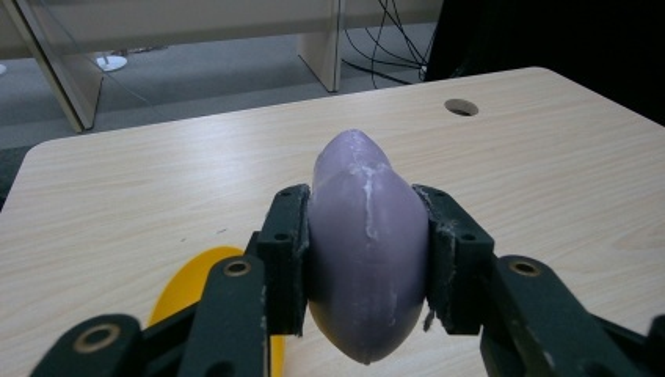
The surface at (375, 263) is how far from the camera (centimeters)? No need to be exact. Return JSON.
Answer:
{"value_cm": 7}
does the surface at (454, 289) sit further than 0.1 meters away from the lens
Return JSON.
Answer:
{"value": false}
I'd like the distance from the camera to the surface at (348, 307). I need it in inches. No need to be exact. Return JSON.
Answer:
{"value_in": 3}
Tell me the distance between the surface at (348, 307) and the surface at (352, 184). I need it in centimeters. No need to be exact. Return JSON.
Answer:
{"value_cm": 3}
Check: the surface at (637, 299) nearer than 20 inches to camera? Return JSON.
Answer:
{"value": true}
